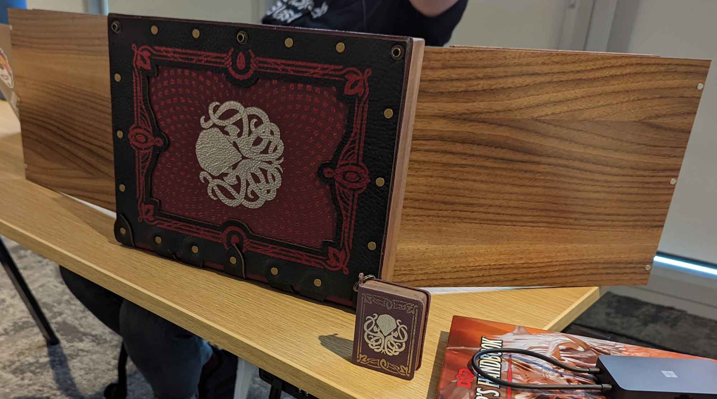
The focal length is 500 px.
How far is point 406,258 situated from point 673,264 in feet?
5.08

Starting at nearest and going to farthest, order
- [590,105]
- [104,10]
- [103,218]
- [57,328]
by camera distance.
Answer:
1. [590,105]
2. [103,218]
3. [57,328]
4. [104,10]

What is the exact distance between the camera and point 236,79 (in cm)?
58

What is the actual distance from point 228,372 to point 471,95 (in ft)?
3.08

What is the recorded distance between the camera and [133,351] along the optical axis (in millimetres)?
930

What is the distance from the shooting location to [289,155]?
1.89ft

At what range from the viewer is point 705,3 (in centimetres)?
149

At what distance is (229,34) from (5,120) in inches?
42.8

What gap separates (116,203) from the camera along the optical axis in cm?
72

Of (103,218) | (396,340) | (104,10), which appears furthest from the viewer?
(104,10)

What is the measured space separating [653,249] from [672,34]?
124 centimetres

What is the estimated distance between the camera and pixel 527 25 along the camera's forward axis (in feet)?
5.71

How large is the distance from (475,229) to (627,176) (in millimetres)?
194

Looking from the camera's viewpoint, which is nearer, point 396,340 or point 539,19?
point 396,340

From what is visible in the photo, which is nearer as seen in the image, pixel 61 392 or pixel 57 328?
pixel 61 392

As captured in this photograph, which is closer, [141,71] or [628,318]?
[141,71]

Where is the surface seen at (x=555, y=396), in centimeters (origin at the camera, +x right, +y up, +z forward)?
(17, -17, 44)

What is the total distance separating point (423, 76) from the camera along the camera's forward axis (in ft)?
1.81

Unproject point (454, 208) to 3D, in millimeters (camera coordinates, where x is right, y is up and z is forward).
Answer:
(115, -11, 604)

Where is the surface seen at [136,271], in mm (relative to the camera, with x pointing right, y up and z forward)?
(-286, -93, 646)

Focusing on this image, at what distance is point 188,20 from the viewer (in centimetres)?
59

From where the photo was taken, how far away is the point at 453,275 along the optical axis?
0.64 metres

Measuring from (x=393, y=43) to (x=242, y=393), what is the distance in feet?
1.76
